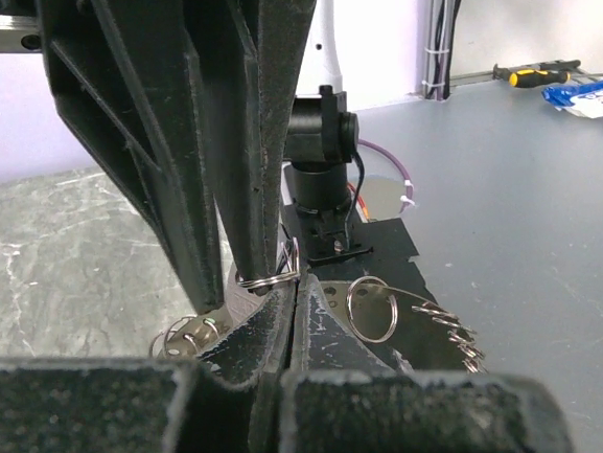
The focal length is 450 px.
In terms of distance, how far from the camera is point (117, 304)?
45.5cm

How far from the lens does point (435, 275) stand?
431mm

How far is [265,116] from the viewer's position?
0.111 meters

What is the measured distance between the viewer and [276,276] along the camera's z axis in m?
0.129

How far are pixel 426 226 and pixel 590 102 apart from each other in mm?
390

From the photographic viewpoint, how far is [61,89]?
12.9 centimetres

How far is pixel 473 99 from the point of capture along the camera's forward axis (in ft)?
2.419

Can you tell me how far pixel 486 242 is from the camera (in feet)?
1.511

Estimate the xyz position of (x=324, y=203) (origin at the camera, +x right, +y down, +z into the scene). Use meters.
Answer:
(0.026, -0.025, 0.503)

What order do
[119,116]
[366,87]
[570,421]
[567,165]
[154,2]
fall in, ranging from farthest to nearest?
[366,87], [567,165], [570,421], [119,116], [154,2]

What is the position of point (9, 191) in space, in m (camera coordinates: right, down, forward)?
(-0.422, -0.050, 0.666)

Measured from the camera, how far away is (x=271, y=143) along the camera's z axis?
0.373 ft

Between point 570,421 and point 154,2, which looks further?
point 570,421

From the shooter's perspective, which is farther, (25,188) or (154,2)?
(25,188)

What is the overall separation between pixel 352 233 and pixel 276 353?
411 mm

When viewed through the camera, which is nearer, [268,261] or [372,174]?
[268,261]

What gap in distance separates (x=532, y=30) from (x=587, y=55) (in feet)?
0.468

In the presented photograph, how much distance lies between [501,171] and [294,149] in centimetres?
28.5

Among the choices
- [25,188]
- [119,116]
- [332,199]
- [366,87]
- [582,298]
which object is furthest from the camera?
[366,87]

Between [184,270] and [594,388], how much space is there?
0.338 metres

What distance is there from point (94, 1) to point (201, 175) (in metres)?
0.040

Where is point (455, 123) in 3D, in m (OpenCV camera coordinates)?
(0.233, -0.155, 0.673)

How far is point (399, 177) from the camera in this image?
0.573 meters
